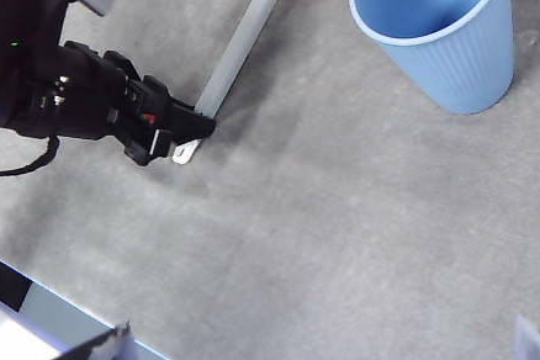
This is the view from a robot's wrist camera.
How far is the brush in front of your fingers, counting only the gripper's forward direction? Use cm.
36.9

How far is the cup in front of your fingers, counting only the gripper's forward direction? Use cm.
27.2

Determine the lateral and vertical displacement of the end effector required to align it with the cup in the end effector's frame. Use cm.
right: 7.1, up: 7.1

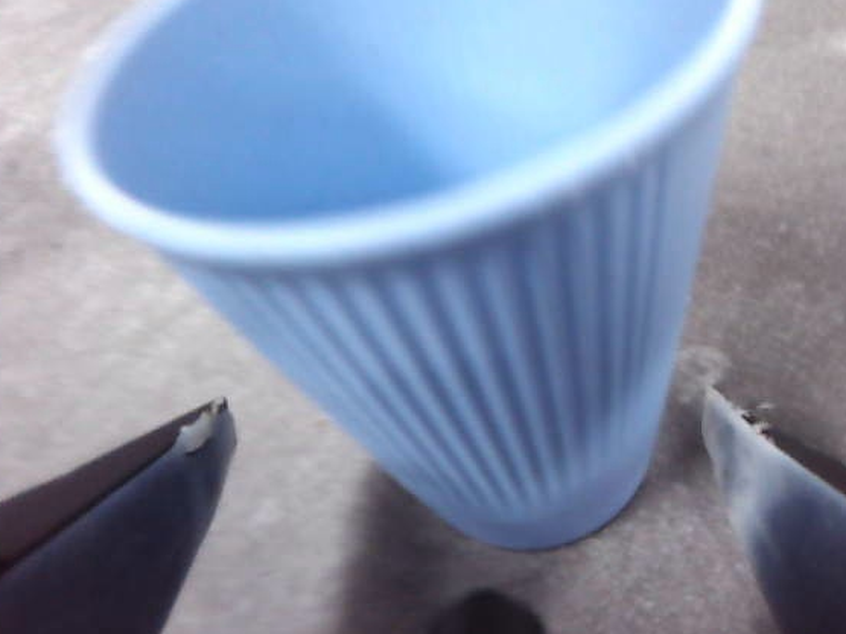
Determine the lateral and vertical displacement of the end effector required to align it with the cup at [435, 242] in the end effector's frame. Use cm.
left: 0.3, up: 5.5

